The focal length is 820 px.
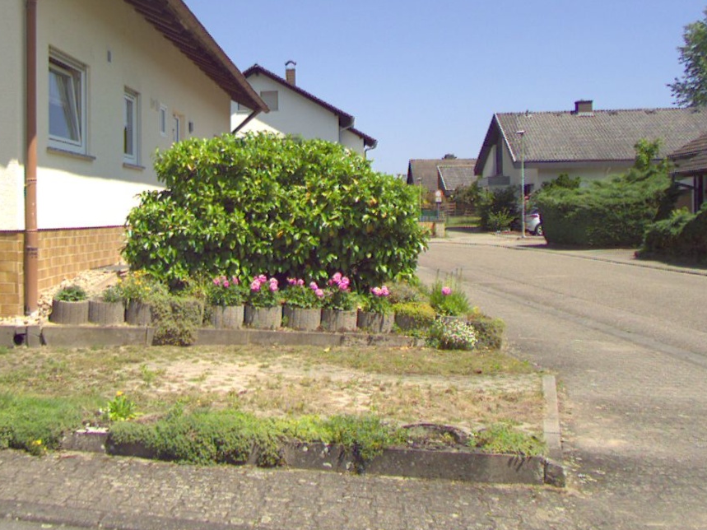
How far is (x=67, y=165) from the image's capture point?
9160 millimetres

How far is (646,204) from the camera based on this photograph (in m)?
30.8

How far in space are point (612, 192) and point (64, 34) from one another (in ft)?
82.9

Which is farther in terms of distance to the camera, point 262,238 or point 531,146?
point 531,146

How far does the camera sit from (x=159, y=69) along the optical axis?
44.5ft

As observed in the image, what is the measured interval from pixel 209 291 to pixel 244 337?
58cm

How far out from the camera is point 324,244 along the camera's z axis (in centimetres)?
893

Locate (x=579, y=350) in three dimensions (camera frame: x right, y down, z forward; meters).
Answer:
(2.28, 0.84, 9.31)

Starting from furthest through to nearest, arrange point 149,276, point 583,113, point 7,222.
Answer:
point 583,113
point 149,276
point 7,222

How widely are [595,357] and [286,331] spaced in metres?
3.08

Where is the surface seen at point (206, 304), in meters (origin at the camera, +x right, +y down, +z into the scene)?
(-1.46, 0.38, 8.05)

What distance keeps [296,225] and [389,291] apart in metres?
1.16

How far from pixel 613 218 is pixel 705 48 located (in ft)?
165

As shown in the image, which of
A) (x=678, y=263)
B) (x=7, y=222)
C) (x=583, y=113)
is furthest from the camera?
(x=583, y=113)

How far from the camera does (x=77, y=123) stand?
9866 millimetres

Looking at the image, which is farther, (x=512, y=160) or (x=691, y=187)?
(x=512, y=160)

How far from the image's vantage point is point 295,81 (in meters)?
49.4

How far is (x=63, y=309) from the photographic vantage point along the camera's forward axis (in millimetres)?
7509

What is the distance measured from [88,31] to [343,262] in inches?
171

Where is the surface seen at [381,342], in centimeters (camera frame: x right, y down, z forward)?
(24, 75, 860)

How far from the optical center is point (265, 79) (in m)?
46.4

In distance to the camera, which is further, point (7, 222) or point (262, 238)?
point (262, 238)

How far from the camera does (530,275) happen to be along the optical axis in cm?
1985
